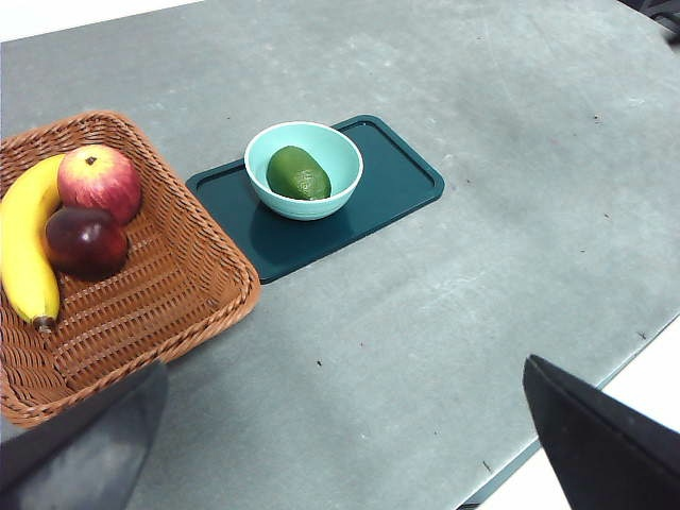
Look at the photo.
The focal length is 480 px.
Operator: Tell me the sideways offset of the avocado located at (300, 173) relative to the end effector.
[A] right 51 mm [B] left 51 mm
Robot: [B] left 51 mm
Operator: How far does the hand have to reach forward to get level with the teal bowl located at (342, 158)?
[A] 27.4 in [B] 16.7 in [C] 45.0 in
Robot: [B] 16.7 in
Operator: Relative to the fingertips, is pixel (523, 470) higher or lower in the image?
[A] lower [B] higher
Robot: [A] lower
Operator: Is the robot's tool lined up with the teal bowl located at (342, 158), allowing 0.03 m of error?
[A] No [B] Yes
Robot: [B] Yes
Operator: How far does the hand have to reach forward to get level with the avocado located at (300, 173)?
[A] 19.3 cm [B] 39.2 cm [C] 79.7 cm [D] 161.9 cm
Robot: [B] 39.2 cm
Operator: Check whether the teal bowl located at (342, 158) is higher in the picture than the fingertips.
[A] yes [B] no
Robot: [A] yes
